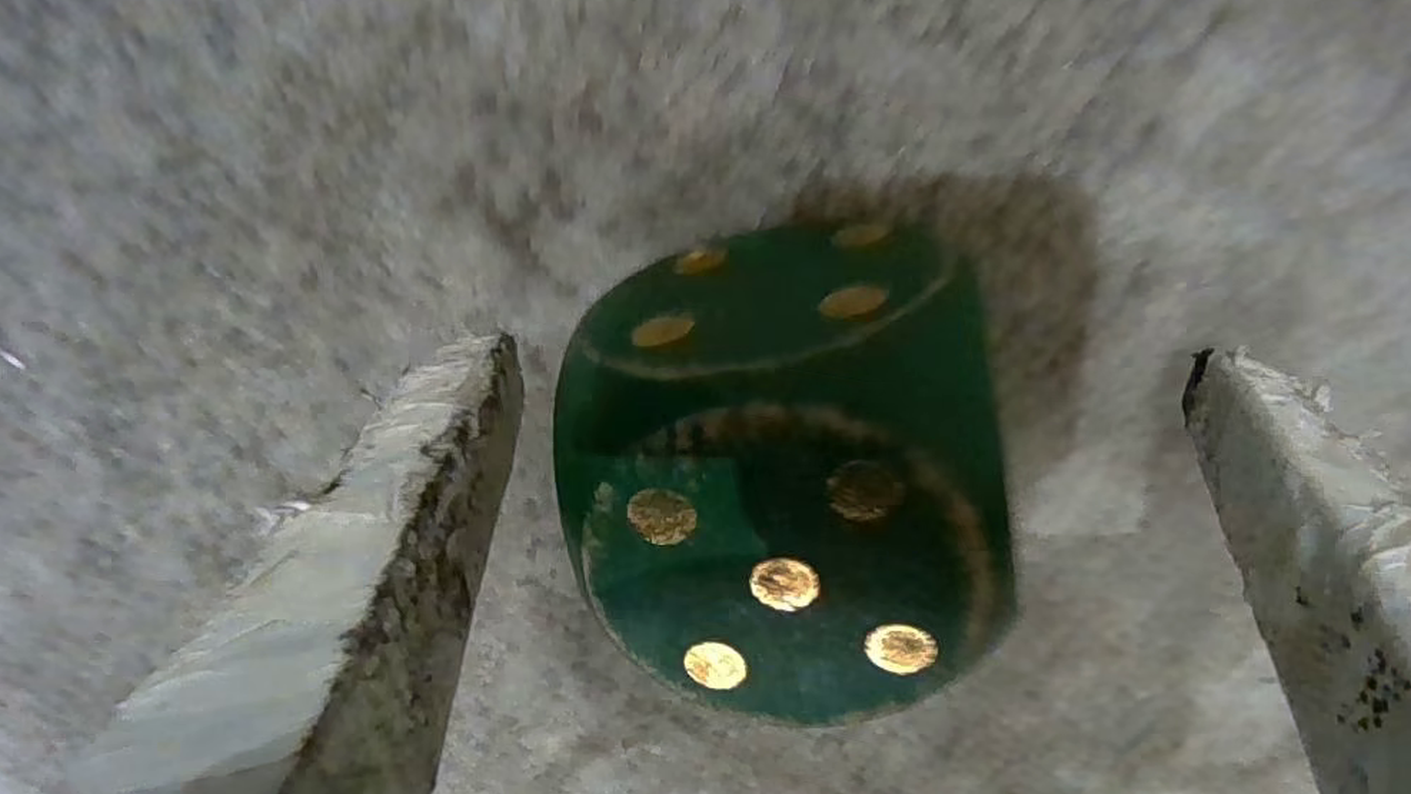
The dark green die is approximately 5.0 cm in width.
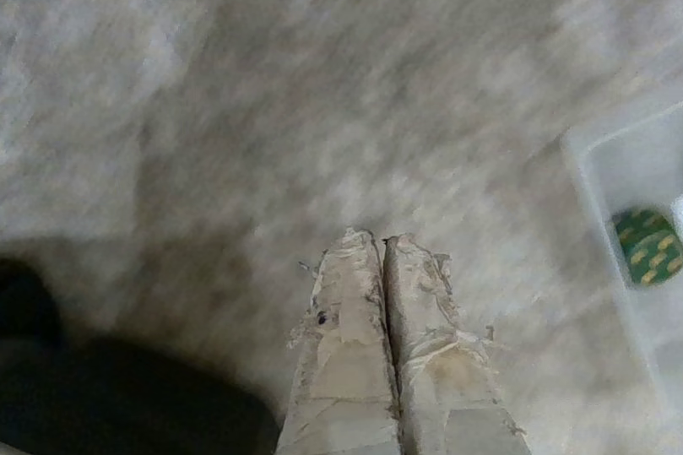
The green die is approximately 4.5 cm in width.
